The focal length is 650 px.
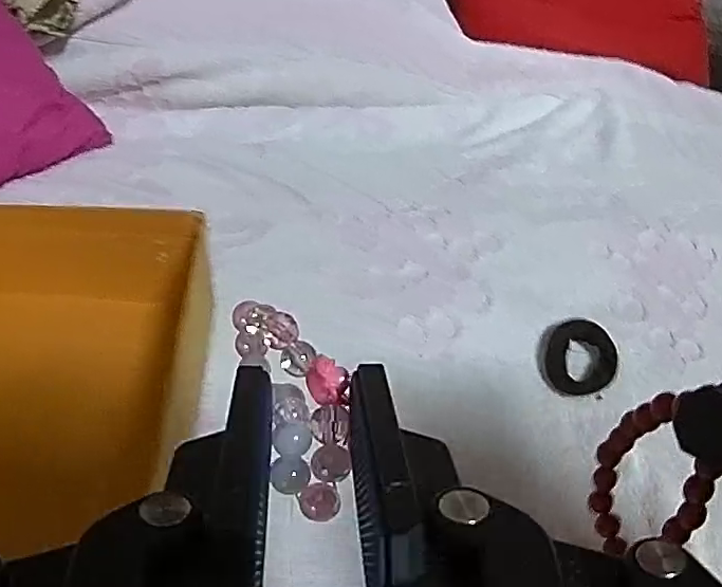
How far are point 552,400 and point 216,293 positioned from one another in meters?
0.189

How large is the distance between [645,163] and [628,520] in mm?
360

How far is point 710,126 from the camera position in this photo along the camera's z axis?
24.50 inches

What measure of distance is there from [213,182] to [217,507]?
38.2cm

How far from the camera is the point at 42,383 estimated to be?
0.938 feet

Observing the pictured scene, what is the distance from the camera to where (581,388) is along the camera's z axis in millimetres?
330

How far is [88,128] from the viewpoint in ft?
1.543

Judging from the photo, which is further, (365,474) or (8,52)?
(8,52)

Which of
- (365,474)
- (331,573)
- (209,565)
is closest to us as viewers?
(209,565)

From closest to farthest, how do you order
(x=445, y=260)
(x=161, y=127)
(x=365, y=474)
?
(x=365, y=474) → (x=445, y=260) → (x=161, y=127)

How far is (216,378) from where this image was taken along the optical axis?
30.6 centimetres

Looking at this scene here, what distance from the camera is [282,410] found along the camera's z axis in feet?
0.416

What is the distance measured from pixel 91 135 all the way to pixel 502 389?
1.200ft

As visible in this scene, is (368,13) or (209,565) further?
(368,13)

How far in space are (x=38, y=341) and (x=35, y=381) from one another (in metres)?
0.026

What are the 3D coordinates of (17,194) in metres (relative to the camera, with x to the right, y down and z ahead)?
(-0.242, -0.066, 0.408)

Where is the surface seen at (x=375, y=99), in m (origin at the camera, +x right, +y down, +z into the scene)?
(0.015, -0.172, 0.563)

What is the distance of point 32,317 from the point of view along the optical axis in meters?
0.314

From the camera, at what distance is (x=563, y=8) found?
769 millimetres

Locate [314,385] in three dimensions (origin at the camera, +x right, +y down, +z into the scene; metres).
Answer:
(-0.009, 0.019, 0.131)

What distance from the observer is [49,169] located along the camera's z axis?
442mm

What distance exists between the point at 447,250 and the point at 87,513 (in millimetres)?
260

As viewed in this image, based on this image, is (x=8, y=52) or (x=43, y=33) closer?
(x=8, y=52)
